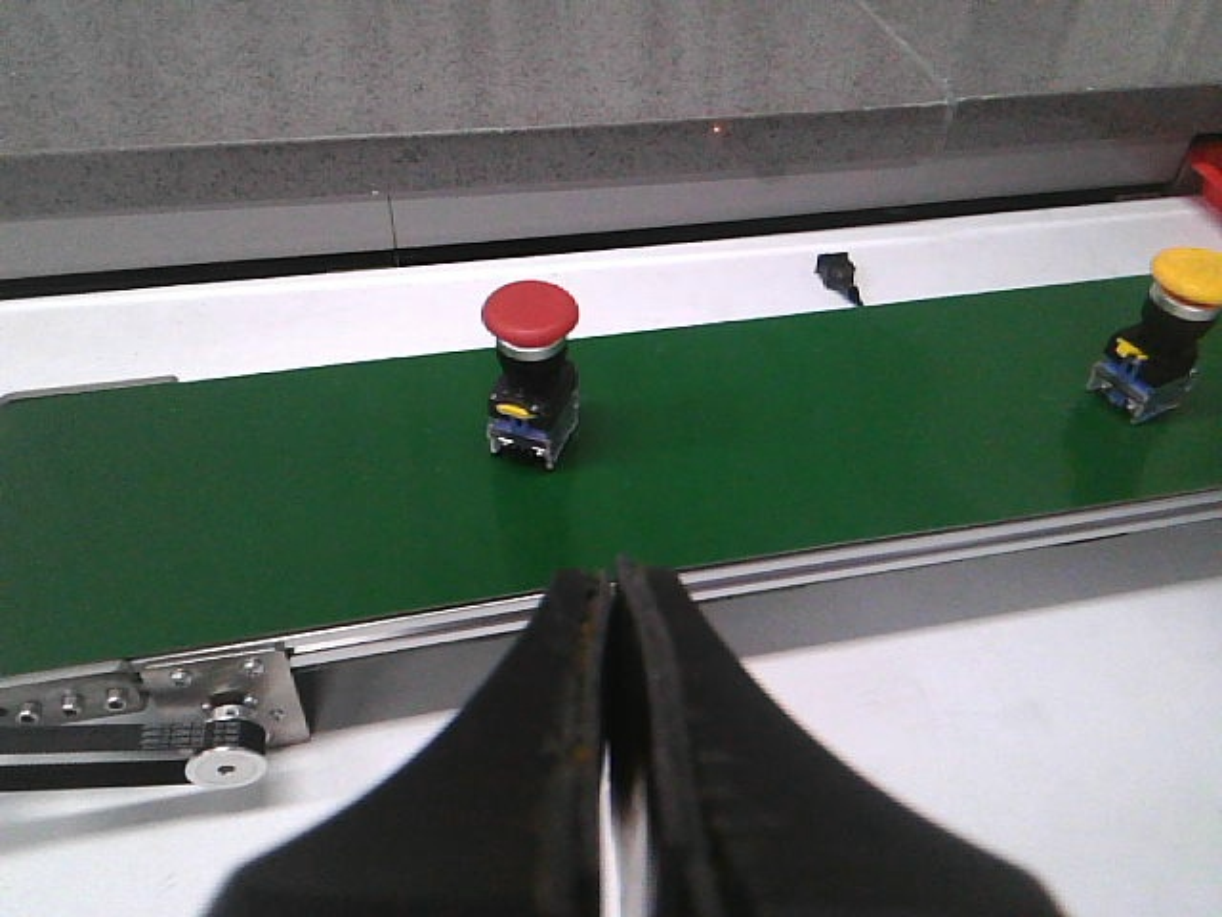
Not the length, the width: how wide is the red-capped button located at [527, 314]? Measure in inches. Answer in a sentence.
Answer:
The red-capped button located at [527, 314] measures 1.4 inches across.
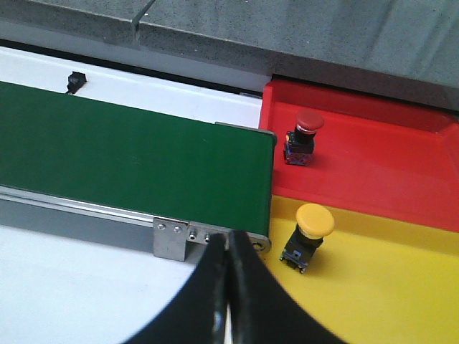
Not the length, the width: how wide is the yellow cap located at [314, 218]? Measure in inches. Answer in a sentence.
Answer:
The yellow cap located at [314, 218] measures 1.4 inches across.
